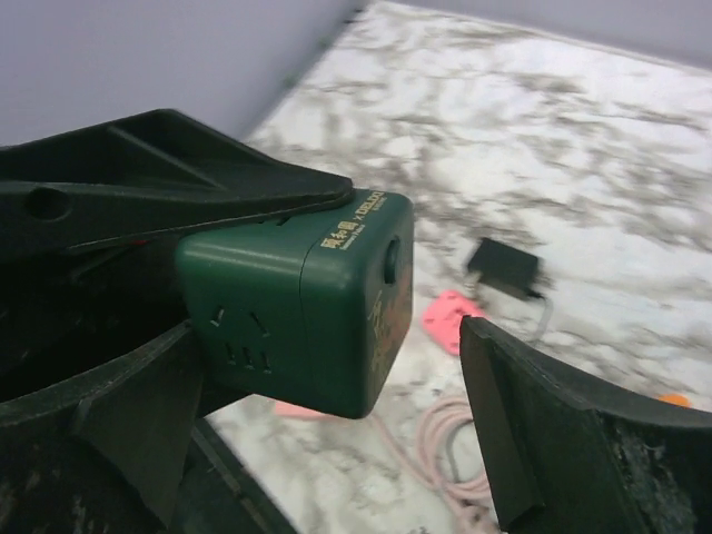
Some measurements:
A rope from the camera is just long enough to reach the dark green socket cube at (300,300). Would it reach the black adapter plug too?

no

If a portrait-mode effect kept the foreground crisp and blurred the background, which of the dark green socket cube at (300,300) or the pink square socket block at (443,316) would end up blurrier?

the pink square socket block

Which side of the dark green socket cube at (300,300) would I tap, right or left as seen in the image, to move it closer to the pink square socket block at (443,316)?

left

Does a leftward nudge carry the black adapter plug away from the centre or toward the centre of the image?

toward the centre

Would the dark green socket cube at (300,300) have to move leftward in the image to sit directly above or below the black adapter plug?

no

